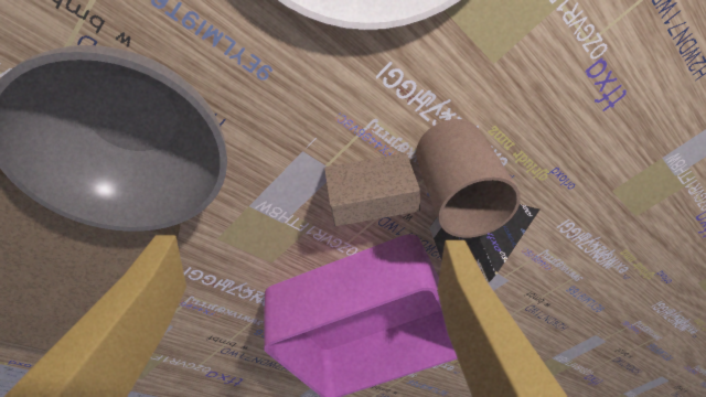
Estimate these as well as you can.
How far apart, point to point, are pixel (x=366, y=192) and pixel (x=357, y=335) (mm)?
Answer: 233 millimeters
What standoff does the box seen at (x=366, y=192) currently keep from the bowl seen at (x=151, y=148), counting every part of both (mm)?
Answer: 68 millimeters
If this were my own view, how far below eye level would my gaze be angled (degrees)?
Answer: 47°
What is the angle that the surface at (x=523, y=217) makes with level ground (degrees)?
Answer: 90°
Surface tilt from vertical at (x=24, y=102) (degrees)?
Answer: 34°
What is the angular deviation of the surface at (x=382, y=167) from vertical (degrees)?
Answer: 0°
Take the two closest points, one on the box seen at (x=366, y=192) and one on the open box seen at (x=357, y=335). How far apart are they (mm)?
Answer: 68 millimeters
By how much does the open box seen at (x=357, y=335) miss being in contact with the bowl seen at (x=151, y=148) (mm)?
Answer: 135 millimeters
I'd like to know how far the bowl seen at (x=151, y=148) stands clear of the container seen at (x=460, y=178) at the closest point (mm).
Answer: 126 millimeters
